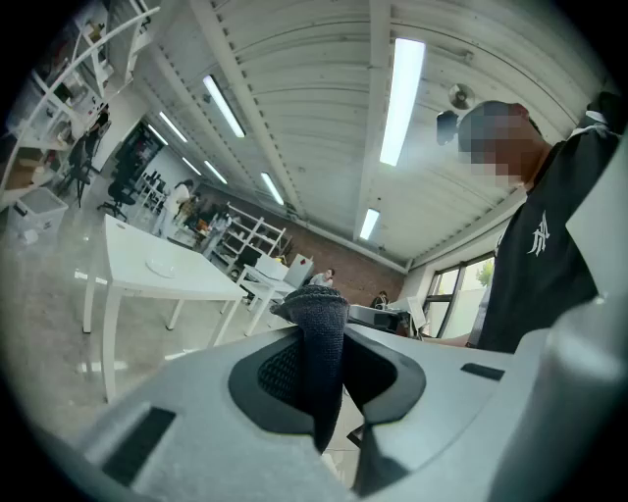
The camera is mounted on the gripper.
Checking the surface at (229, 234) against the surface at (381, 136), the one with less depth is the surface at (381, 136).
From the lens, the surface at (346, 232) is about 5.29 m away.
The surface at (363, 124) and the surface at (449, 178) sit about 1.41 m from each other.
